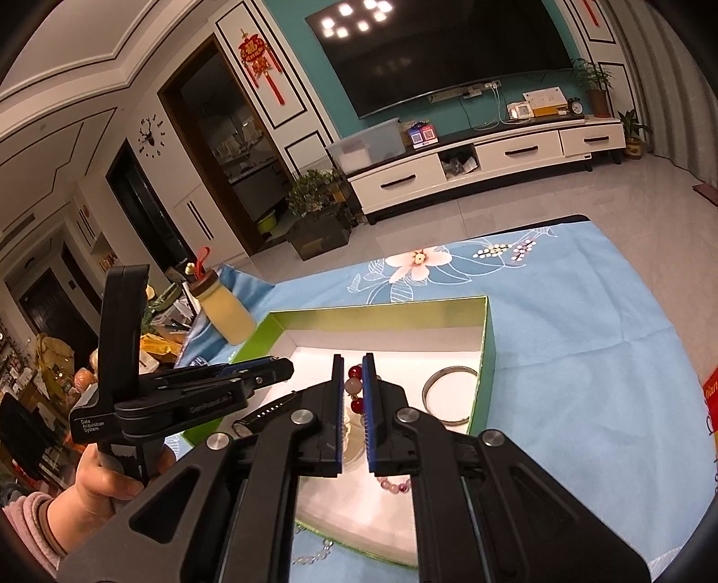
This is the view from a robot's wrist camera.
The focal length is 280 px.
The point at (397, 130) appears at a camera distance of 1450 mm.
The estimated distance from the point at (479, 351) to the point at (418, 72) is 1878 mm.
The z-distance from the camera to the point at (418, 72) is 1351 mm.
